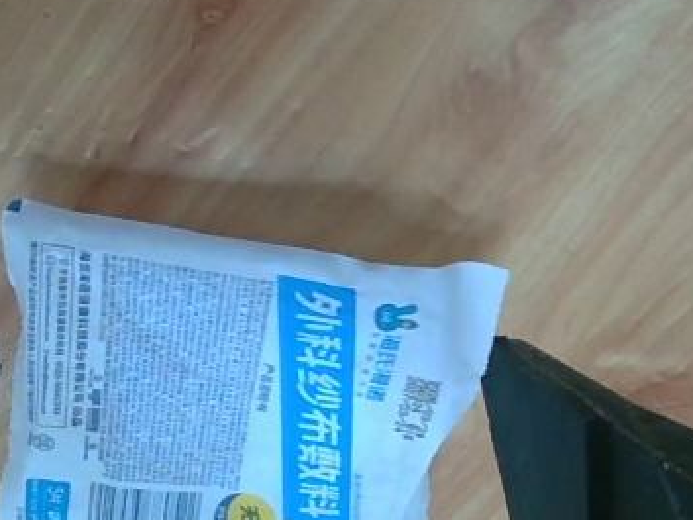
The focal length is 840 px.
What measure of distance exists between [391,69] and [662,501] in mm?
117

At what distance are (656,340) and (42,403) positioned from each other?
150mm

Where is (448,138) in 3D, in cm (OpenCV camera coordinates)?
(2.2, -2.7, 18.7)

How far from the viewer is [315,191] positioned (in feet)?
0.628

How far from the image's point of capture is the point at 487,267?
18.7cm

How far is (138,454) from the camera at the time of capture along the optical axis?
0.663ft

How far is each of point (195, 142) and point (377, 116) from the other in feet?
0.133

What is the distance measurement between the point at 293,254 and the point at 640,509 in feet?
0.345

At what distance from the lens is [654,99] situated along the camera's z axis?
186mm

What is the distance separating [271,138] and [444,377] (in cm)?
6.7

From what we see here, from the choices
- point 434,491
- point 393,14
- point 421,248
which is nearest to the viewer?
point 393,14

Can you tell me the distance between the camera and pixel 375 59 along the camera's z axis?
179 mm

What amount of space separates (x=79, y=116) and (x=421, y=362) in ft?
0.307

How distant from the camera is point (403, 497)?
21.3 centimetres

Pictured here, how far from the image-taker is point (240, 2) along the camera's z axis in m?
0.171

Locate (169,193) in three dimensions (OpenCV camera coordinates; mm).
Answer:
(-41, -15, 189)

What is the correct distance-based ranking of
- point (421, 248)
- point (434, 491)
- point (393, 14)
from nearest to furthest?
point (393, 14), point (421, 248), point (434, 491)

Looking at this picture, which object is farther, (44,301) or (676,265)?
(676,265)

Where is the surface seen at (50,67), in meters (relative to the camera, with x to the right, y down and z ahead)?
(-0.064, -0.041, 0.175)

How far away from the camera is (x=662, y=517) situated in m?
0.083

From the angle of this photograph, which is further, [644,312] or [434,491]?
[434,491]

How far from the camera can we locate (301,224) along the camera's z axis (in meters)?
0.195
